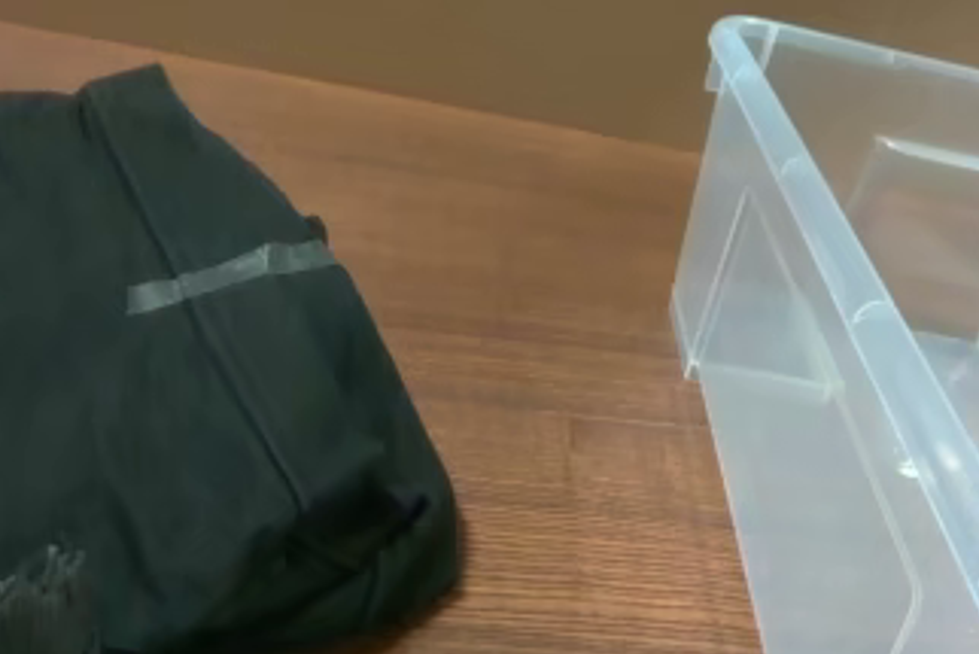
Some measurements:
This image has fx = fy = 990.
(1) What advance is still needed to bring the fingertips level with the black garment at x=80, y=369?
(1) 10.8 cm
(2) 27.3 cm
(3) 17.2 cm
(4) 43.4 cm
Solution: 3
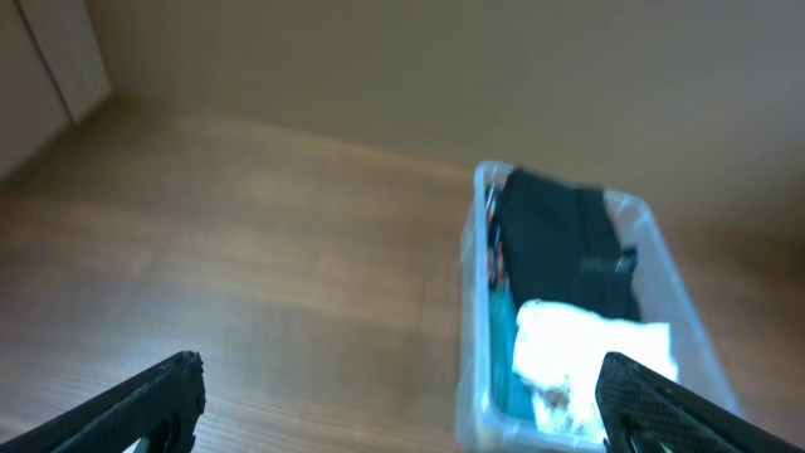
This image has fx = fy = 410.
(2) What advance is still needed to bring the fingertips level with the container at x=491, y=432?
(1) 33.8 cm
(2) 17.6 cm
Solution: 2
